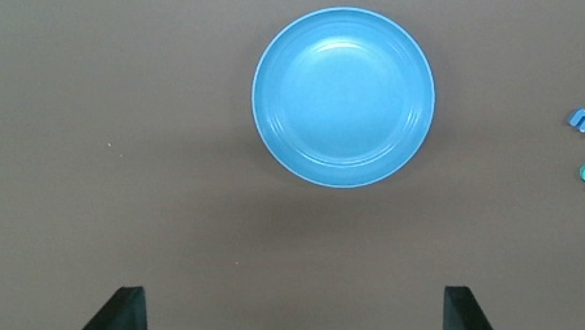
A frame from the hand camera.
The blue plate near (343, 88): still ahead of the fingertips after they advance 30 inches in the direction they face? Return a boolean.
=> false
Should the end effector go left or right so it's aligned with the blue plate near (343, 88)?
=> Right, judging by the image.
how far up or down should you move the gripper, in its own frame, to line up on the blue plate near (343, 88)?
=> Looks like 1.9 inches up.
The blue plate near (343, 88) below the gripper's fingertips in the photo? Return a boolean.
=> False.
